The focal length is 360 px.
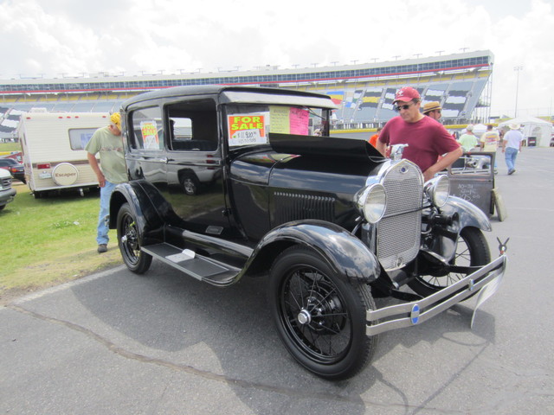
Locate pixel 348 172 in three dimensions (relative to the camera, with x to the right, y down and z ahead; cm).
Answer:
(50, -25, 254)

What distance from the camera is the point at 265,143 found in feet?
10.8

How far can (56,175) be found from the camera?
375 inches

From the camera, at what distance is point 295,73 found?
50.4 m

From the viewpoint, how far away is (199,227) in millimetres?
3596

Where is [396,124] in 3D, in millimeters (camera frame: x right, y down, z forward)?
(1194, -823, 3609)

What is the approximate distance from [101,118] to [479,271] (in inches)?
424

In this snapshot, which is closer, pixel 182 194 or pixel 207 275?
pixel 207 275

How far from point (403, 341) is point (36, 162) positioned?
10.1 m

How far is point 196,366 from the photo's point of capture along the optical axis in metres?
2.38

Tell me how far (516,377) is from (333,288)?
3.98 feet

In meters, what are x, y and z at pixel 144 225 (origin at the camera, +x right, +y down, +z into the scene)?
(-1.37, 0.18, 3.77)

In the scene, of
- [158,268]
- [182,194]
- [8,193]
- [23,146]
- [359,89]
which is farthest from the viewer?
[359,89]

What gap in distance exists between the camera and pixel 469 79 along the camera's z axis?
4228cm

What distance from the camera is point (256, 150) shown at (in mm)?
3207

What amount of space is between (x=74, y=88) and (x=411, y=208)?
56919 mm

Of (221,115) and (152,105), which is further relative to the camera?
(152,105)

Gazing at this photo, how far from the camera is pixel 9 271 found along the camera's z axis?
4367 millimetres

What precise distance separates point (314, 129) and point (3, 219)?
7.60 m

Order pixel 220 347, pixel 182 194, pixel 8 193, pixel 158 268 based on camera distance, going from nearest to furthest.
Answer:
pixel 220 347 → pixel 182 194 → pixel 158 268 → pixel 8 193

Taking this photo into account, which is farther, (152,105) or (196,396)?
(152,105)

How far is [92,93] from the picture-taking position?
4975 cm

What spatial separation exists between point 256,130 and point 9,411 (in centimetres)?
256
